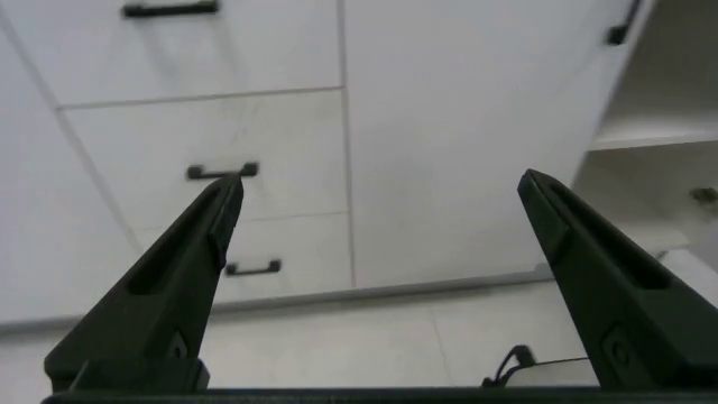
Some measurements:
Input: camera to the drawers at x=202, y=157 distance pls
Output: 52.7 centimeters from the camera.
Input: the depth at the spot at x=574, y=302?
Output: It's about 9.9 centimeters away.
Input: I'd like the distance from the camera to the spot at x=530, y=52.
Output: About 48.0 centimeters.
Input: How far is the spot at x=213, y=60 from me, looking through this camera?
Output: It's 44.6 centimeters away.
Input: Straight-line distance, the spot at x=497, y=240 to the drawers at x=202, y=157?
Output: The distance is about 54.0 centimeters.
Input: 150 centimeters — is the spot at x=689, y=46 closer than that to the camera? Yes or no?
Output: yes
